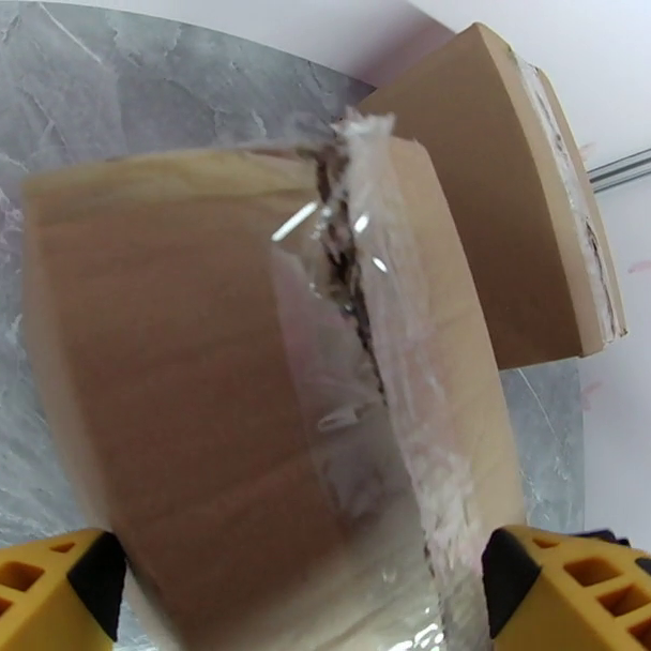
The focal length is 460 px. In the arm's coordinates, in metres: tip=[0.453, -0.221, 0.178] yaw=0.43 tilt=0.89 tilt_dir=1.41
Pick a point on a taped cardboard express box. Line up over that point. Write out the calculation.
Taped cardboard express box: pixel (485, 114)
Spot straight below the gripper: (297, 549)
Gap right in the image ~ 0.152 m
Gap up in the image ~ 0.219 m
Image right, in the arm's axes = (cos(yaw), sin(yaw)) = (cos(0.43), sin(0.43)) = (0.909, 0.417)
Image up, in the arm's axes = (-sin(yaw), cos(yaw)) = (-0.417, 0.909)
Move = gap right * image right + gap up * image up = 0.152 * (0.909, 0.417) + 0.219 * (-0.417, 0.909) = (0.047, 0.262) m
Goal = tip + move = (0.453, -0.221) + (0.047, 0.262) = (0.500, 0.041) m
Length of the move = sqrt(0.047**2 + 0.262**2) = 0.266 m
Lined up before moving (within 0.02 m)? 0.266 >= 0.02, so no
